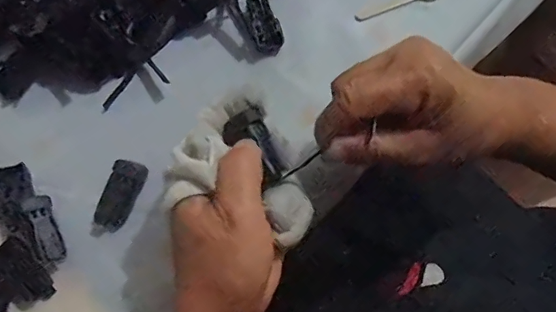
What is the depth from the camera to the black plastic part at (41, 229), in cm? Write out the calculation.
Edges: (32, 195), (58, 263)
Physical size parallel to the image plane: about 4.9 cm
Size in the image = sqrt((58 - 32)^2 + (263 - 195)^2) = 73 px
Focal length: about 470 px
Depth = focal length * physical size / size in the image = 470 * 4.9 / 73 = 31.5 cm
